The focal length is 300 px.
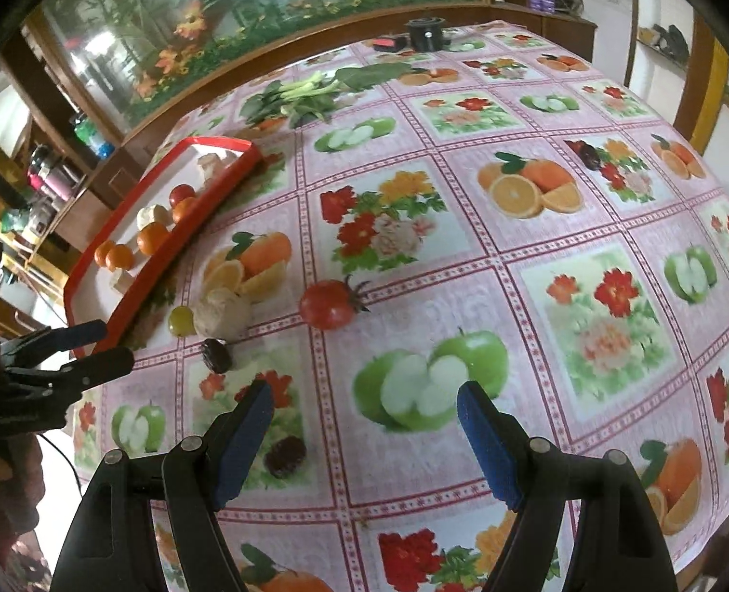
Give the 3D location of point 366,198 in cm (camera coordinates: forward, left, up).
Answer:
(22.2, -0.2, 7.6)

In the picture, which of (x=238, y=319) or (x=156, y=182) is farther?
(x=156, y=182)

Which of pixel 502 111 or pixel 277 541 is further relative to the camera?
pixel 502 111

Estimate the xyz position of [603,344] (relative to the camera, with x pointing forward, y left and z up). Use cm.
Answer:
(13.1, -14.1, -2.7)

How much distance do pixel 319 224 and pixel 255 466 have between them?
6.95 inches

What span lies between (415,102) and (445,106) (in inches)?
1.41

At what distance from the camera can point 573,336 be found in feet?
0.457

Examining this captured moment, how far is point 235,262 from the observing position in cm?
22.8

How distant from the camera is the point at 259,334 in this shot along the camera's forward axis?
0.625ft

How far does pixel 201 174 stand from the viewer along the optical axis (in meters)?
0.307

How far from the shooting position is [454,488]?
0.120 metres

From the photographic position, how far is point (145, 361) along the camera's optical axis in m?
0.207

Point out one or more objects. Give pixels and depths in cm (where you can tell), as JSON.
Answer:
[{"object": "red-rimmed white tray", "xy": [137, 278], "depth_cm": 20.9}, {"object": "wooden cabinet", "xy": [81, 219]}, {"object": "red tomato", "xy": [327, 303], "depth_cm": 15.9}, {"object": "green grape", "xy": [182, 319], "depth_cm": 19.5}]

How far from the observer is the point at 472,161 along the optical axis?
0.217m

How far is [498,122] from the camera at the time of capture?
0.776 ft

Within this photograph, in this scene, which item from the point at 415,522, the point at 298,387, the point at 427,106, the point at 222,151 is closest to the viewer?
the point at 415,522

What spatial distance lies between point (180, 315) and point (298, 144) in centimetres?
21.4

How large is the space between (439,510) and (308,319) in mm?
126
